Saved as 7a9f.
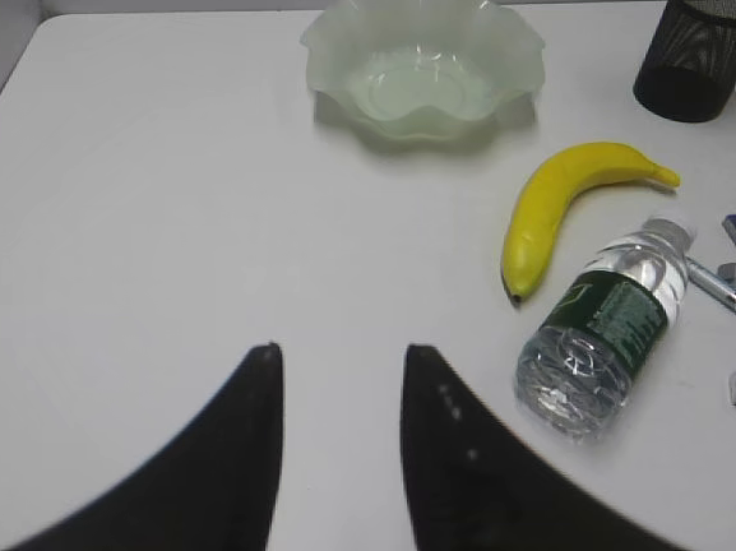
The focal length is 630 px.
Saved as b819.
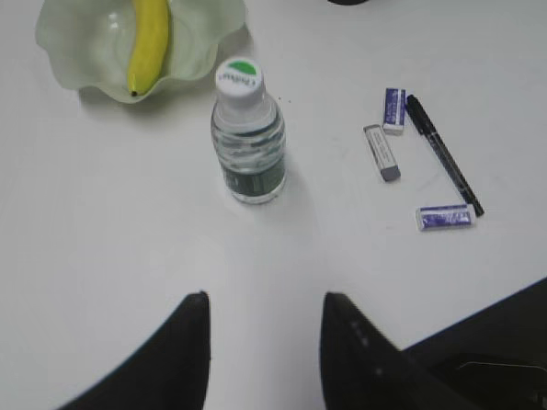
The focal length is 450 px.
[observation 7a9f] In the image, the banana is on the right.
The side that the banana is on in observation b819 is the left.
